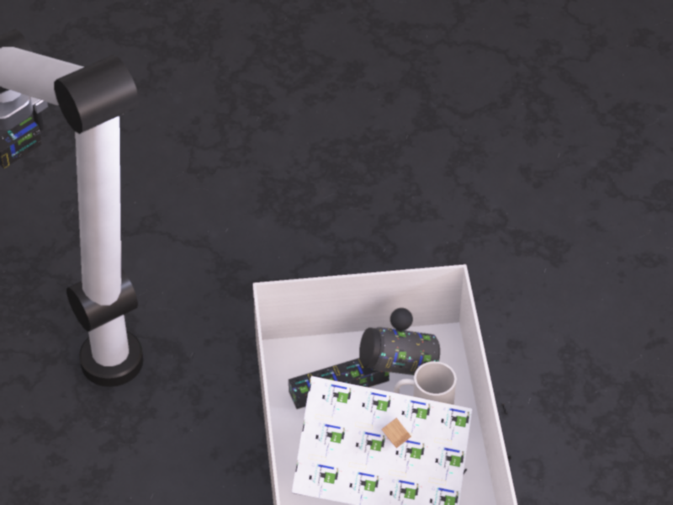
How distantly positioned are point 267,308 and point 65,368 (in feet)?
1.32

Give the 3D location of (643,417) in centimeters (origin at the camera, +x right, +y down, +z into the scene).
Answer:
(57.1, 30.6, 328.1)

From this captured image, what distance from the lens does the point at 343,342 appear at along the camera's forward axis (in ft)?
11.13

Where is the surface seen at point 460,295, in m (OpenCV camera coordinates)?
(0.237, 0.083, 3.362)

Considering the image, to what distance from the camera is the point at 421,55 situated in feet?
12.87

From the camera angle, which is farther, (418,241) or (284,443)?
(418,241)

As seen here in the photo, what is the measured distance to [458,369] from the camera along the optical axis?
3.35 m

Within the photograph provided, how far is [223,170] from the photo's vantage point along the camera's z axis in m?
3.69

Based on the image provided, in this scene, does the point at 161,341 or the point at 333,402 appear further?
the point at 161,341

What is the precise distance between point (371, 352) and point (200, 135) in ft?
2.52

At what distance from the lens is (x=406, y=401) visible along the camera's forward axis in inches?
123.90

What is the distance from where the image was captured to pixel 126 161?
370.9 cm

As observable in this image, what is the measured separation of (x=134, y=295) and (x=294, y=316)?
331mm

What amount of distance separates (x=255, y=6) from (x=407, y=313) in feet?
3.53

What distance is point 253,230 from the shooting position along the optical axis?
3583 millimetres

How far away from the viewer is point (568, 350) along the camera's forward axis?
11.099 ft

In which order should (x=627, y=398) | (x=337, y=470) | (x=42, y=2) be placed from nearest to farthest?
(x=337, y=470) < (x=627, y=398) < (x=42, y=2)
